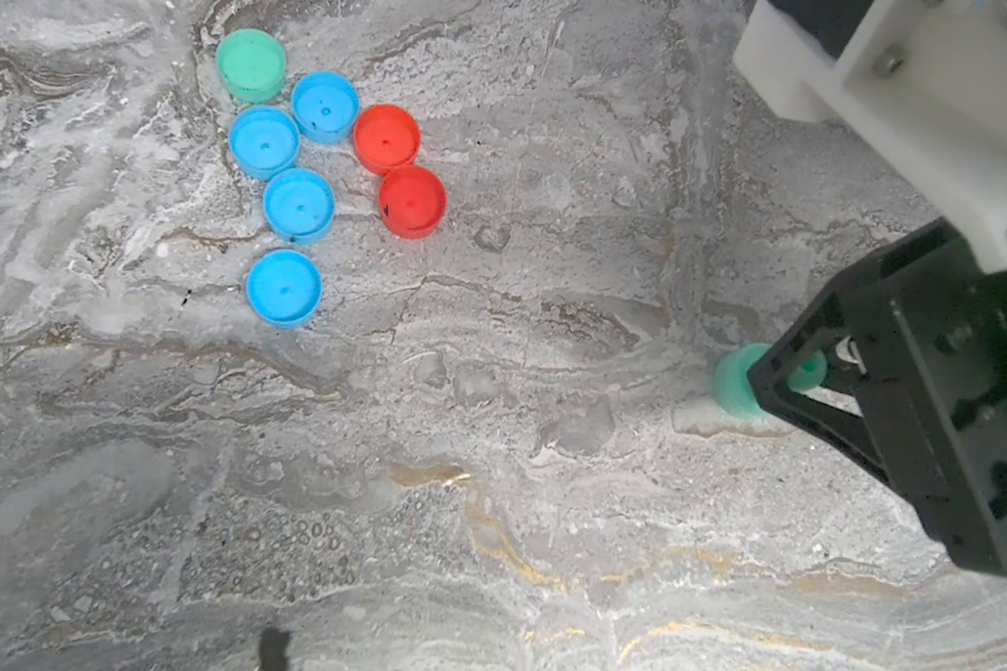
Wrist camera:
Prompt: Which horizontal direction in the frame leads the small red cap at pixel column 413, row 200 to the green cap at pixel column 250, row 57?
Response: Left.

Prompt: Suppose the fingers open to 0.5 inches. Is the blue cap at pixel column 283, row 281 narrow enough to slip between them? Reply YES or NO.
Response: NO.

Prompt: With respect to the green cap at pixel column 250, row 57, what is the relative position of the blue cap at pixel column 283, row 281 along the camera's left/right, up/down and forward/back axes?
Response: Right: 0.7 inches, then down: 3.3 inches, then back: 0.8 inches.

